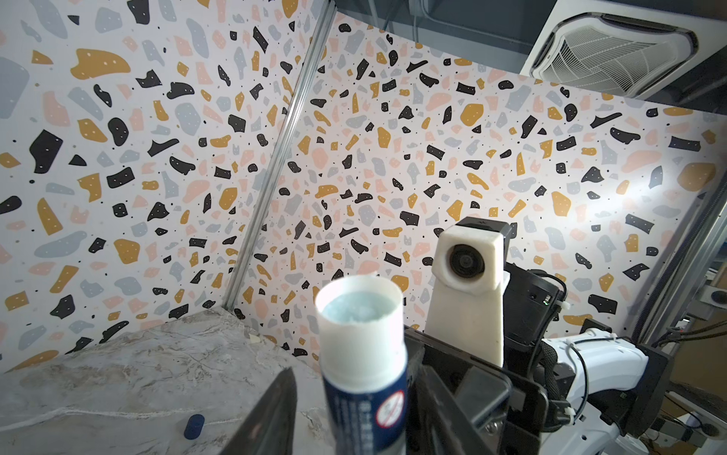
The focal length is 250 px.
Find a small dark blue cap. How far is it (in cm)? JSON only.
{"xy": [195, 422], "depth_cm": 43.3}
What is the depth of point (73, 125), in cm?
38.8
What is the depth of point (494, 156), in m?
0.693
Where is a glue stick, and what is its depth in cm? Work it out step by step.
Position in the image: (375, 362)
Opposite edges: (320, 369), (406, 363)
Apparent size = sqrt((406 - 320)^2 + (369 - 363)^2) = 86 px
Physical size ≈ 2.4 cm
Depth = focal length * physical size / apparent size = 250 * 2.4 / 86 = 7.0 cm
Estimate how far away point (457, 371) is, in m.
0.149
